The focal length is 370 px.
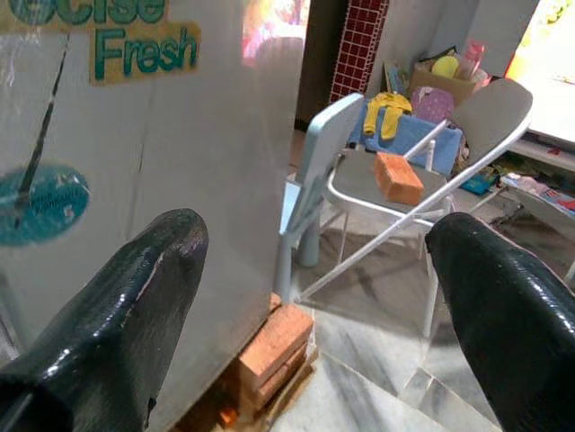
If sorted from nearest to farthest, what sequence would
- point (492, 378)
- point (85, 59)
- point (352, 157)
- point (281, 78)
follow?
point (492, 378) → point (85, 59) → point (281, 78) → point (352, 157)

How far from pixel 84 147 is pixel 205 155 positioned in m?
0.15

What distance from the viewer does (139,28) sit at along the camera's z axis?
11.23 inches

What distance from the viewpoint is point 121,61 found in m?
0.28

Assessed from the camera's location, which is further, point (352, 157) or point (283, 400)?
point (352, 157)

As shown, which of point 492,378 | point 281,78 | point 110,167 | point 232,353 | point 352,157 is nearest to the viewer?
point 492,378

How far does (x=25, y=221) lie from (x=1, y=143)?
0.06 m

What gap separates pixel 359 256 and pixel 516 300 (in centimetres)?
93.8

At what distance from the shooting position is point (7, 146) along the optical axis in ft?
0.78

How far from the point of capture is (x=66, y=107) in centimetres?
26.1

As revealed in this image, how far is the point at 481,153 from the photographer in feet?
2.78

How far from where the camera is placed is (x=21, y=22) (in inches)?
8.67

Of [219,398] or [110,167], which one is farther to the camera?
[219,398]

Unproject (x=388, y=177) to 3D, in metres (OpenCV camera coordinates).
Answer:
(0.276, -0.094, 0.986)

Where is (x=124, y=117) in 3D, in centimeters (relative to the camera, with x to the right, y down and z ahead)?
(-13.7, -8.0, 30.5)

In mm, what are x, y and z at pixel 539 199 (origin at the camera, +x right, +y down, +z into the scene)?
(884, -45, 1262)

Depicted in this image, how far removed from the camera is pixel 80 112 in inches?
10.66

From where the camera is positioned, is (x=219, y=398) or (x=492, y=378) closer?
(x=492, y=378)

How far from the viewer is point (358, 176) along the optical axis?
106.0 cm

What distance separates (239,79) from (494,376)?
41.0cm

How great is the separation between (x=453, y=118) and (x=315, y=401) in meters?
0.91

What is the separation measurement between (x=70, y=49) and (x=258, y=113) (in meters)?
0.26

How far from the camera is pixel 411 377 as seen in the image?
97.3 cm
